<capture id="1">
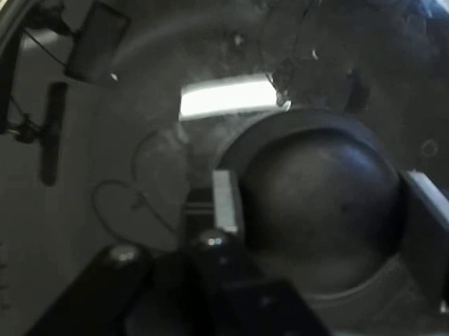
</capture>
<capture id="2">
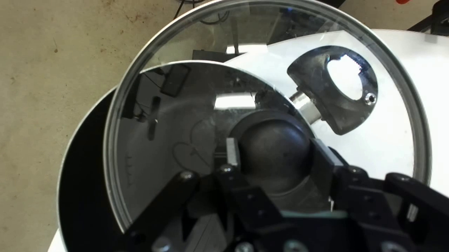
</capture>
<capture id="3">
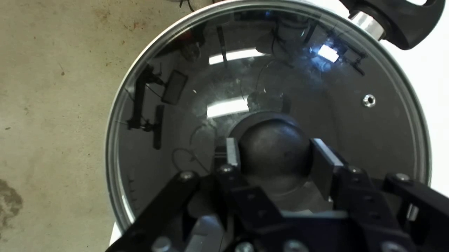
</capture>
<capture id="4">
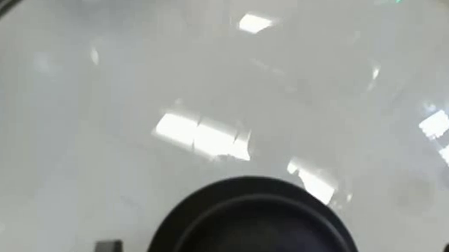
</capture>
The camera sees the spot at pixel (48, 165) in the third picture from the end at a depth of 106 cm.
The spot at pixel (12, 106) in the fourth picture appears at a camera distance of 22 cm.
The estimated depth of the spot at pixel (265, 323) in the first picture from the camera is 9 cm.
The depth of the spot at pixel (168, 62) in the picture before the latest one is 23 cm.
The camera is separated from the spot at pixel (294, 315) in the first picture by 10 cm.
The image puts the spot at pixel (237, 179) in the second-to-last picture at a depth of 12 cm.
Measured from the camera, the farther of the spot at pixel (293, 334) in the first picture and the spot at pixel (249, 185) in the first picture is the spot at pixel (249, 185) in the first picture.
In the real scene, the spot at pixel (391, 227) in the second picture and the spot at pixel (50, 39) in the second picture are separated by 131 cm, point to point.
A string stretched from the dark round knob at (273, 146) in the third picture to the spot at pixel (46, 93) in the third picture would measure 120 cm.
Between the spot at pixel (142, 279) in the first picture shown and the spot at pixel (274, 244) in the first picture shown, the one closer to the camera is the spot at pixel (142, 279) in the first picture shown.
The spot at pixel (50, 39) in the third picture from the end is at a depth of 106 cm.
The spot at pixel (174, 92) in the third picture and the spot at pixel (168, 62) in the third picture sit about 3 cm from each other.
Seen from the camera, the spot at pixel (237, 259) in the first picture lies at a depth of 12 cm.
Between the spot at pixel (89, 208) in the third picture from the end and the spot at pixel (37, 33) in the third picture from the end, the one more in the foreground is the spot at pixel (89, 208) in the third picture from the end.
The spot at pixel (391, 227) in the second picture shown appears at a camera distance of 8 cm.
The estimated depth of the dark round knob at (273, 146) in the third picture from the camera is 16 cm.
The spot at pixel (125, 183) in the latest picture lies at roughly 21 cm from the camera.
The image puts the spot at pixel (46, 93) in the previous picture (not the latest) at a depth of 107 cm.
